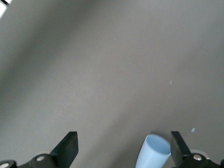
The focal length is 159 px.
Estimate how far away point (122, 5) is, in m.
0.429
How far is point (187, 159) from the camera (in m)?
0.106
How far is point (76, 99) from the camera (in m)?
0.469
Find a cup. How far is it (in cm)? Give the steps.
Position in the image: (153, 157)
Edge pixels: (139, 153), (164, 163)
Apparent size = sqrt((164 - 139)**2 + (163 - 153)**2) = 27 px
Physical size ~ 7.4 cm
Distance = focal length * physical size / apparent size = 159 * 7.4 / 27 = 43.6 cm
